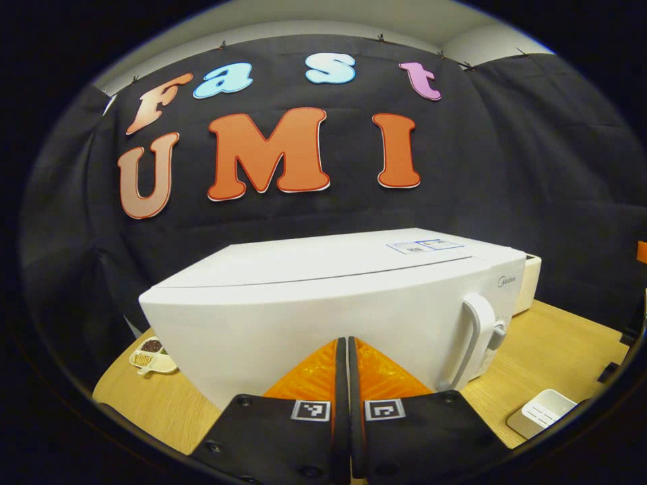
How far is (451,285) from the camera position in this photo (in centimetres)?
16.0

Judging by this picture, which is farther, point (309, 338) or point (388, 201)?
point (388, 201)

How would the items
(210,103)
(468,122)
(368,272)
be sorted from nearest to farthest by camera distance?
(368,272), (210,103), (468,122)

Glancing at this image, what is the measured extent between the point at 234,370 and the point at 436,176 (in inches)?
31.73

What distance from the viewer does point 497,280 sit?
0.167 metres

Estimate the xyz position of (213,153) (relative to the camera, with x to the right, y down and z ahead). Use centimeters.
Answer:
(-33.8, -30.8, 54.6)

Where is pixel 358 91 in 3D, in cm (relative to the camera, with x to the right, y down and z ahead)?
(11.1, -60.4, 57.2)

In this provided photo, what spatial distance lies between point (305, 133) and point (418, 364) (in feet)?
2.220

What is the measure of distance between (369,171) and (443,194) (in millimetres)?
297

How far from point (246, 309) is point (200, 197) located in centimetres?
56.1

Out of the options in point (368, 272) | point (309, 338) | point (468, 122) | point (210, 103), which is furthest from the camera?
point (468, 122)

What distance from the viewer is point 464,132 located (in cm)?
63.2

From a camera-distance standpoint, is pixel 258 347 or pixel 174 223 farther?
pixel 174 223

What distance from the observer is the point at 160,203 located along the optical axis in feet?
1.774

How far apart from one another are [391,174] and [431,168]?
171mm

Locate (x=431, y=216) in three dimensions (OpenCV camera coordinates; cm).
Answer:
(37.7, -10.5, 68.2)

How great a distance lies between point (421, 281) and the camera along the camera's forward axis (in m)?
0.158

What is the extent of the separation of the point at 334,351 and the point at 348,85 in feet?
2.742

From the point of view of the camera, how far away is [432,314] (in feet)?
0.536

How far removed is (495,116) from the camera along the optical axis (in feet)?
2.022

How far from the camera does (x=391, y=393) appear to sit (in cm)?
8.3

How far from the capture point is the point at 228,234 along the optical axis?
23.65 inches

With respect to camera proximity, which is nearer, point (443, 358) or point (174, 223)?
point (443, 358)
